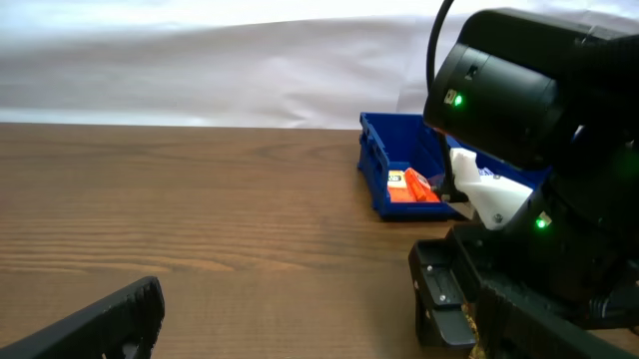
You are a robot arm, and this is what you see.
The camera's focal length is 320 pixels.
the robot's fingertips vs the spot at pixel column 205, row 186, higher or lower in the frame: lower
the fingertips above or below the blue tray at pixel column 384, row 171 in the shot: below
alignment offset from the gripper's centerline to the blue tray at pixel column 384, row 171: right 6.6 centimeters, then down 8.3 centimeters
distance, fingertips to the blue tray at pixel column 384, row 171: 29.2 centimeters
